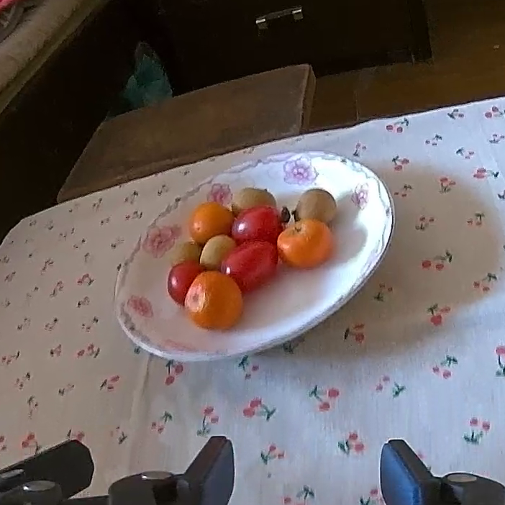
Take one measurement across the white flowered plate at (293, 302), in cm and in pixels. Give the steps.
True size ≈ 18.2 cm
Edge pixels: (121, 326), (385, 187)
Size in the image = √((385 - 121)² + (326 - 187)²) = 298 px
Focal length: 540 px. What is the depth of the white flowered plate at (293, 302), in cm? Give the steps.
Distance from the camera = focal length × true size / size in the image = 540 × 18.2 / 298 = 33.0 cm
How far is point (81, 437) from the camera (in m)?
0.305
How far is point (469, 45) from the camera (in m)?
0.976
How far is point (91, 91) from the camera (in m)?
0.771
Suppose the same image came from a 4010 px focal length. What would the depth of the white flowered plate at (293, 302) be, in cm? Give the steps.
Distance from the camera = focal length × true size / size in the image = 4010 × 18.2 / 298 = 244.9 cm
